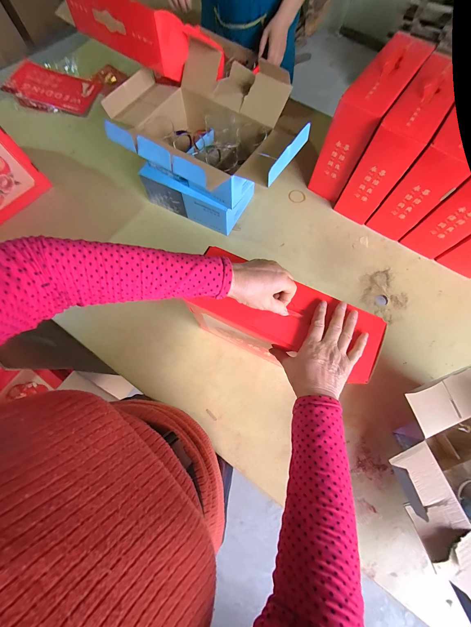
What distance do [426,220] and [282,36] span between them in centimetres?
76.9

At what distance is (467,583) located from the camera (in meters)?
0.446

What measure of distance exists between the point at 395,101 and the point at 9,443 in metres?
0.889

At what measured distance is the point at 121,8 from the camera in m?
0.542

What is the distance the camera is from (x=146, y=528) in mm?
196

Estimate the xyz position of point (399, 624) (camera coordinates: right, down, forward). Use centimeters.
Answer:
(69.5, 132.2, 101.0)

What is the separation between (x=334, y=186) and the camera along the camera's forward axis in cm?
74.6

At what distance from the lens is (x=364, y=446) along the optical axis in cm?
59.1

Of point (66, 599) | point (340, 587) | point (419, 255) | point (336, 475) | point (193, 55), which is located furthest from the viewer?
point (419, 255)

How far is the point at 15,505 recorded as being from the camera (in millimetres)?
154

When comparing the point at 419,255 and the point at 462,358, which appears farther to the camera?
the point at 419,255

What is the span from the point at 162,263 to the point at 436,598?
872 mm

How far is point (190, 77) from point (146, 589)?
0.929 meters

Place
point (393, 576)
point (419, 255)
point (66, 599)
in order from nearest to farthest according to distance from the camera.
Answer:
point (66, 599), point (393, 576), point (419, 255)

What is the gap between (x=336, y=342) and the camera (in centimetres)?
36.7

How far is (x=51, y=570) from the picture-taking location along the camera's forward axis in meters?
0.141

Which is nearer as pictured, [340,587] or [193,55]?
[340,587]

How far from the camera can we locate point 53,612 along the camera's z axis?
0.426ft

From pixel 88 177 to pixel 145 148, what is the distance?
1.403ft

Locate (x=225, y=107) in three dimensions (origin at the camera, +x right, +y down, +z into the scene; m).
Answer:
(-0.025, -0.544, 0.626)

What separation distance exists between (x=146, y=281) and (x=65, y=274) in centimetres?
8.7

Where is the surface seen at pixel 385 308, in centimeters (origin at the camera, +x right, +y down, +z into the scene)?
(43.9, -1.4, 69.7)

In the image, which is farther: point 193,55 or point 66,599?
point 193,55
